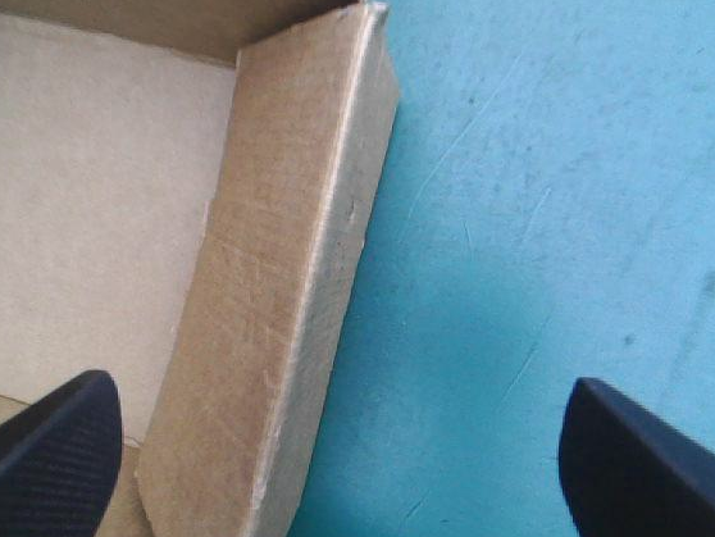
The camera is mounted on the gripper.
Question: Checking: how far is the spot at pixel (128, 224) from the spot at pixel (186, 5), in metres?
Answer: about 0.11 metres

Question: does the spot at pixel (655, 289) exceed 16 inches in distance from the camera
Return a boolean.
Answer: false

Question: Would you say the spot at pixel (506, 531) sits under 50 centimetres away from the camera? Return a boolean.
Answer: true

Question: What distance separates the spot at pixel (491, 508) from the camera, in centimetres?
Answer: about 27 centimetres

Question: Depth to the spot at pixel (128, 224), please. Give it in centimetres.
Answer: about 29 centimetres

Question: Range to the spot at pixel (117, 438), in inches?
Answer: about 5 inches

